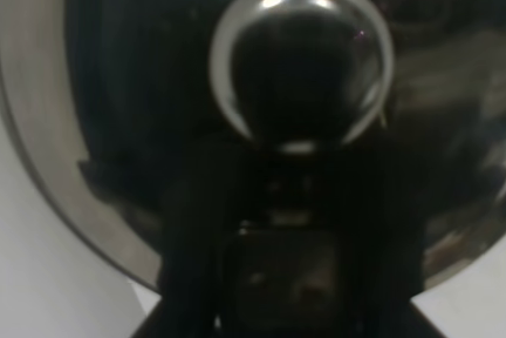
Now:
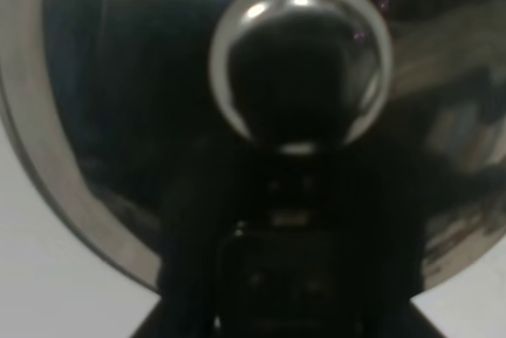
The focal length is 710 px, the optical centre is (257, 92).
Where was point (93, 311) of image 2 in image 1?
out of view
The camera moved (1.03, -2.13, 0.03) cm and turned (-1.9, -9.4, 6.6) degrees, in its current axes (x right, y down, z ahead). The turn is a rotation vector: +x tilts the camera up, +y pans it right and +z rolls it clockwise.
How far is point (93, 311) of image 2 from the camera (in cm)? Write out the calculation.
Same point in image 1: out of view, so can't triangulate
Estimated depth ≈ 43.2 cm
